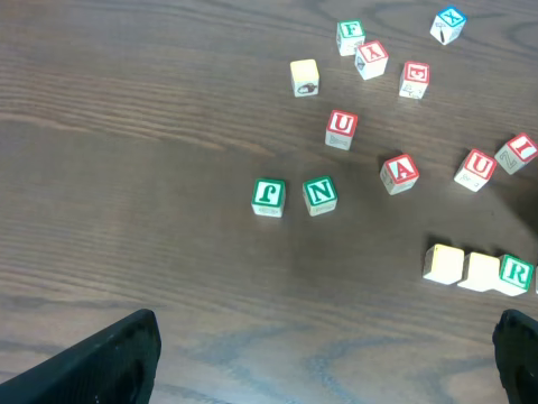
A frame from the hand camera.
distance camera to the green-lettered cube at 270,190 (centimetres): 37.5
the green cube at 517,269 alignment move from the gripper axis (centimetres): 19.0 to the right, 14.5 down
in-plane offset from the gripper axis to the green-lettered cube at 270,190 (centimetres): 5.5 to the left, 8.2 down
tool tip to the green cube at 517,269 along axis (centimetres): 22.1
